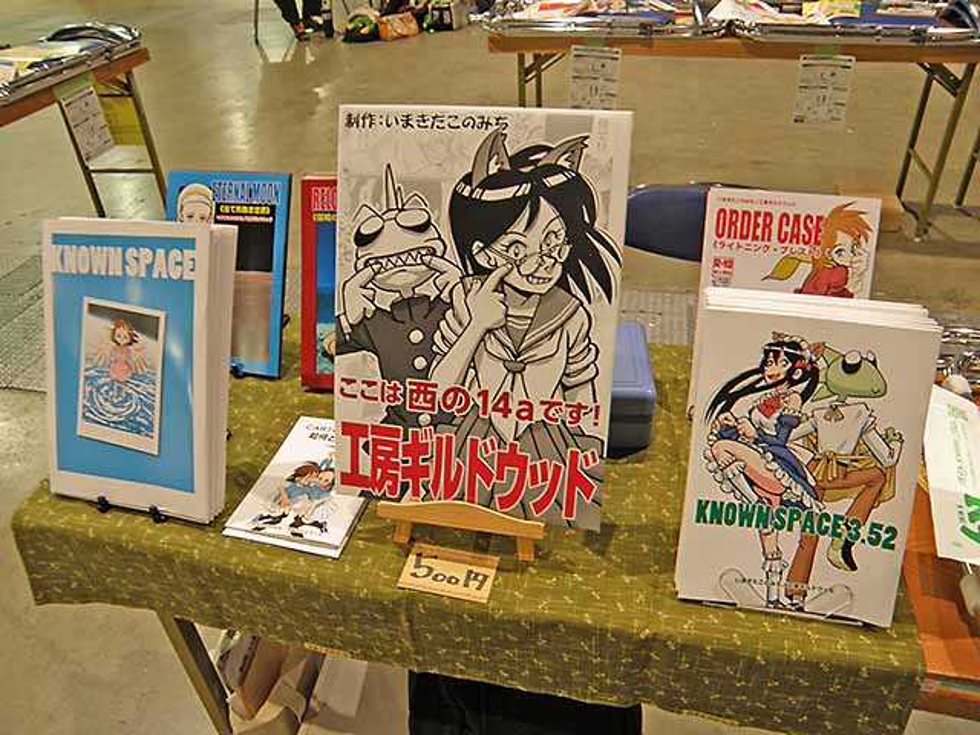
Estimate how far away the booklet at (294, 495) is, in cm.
82.5
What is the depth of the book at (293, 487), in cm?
82.5
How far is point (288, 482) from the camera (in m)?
0.820
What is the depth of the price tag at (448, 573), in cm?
71.2
